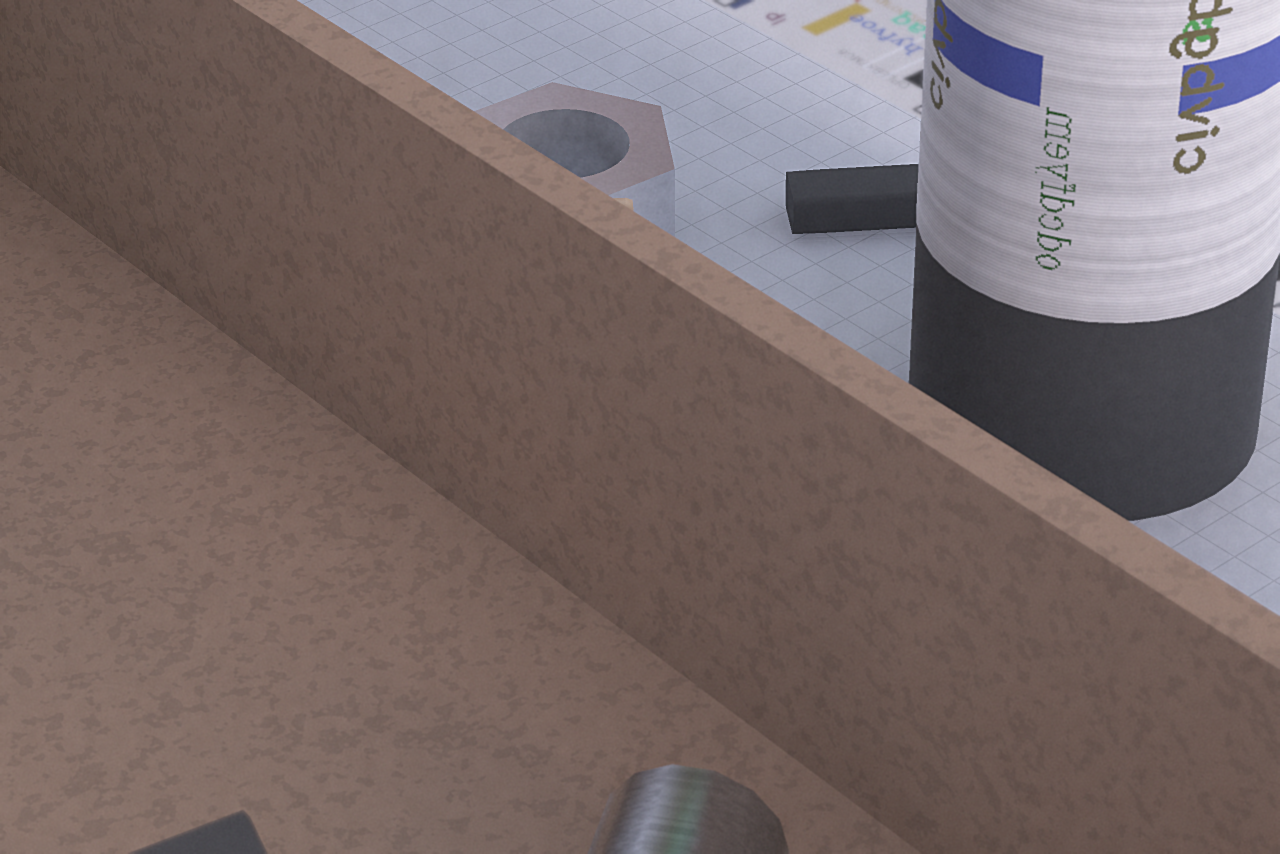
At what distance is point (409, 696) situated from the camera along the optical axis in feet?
1.709

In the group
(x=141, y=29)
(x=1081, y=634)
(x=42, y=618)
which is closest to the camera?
(x=1081, y=634)

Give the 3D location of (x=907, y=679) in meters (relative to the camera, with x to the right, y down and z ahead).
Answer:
(0.038, 0.036, 0.477)

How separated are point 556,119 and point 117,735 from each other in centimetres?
16.8

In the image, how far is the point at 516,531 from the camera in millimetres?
547

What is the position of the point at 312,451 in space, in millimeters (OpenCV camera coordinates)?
(-55, 4, 572)

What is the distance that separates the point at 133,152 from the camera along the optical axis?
0.600m

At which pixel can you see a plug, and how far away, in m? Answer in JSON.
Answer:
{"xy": [852, 199], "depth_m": 0.626}

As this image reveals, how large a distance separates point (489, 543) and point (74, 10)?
0.416ft

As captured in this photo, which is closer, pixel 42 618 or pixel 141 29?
pixel 42 618

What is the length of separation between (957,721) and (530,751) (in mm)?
72

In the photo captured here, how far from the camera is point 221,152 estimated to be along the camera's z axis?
574 mm

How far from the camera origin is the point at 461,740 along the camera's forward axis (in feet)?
1.682

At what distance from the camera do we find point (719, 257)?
62.5 centimetres

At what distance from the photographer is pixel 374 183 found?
53.8 centimetres

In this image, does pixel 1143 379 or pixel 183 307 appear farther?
pixel 183 307

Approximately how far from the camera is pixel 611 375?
50.6 cm

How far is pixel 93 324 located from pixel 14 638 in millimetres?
87
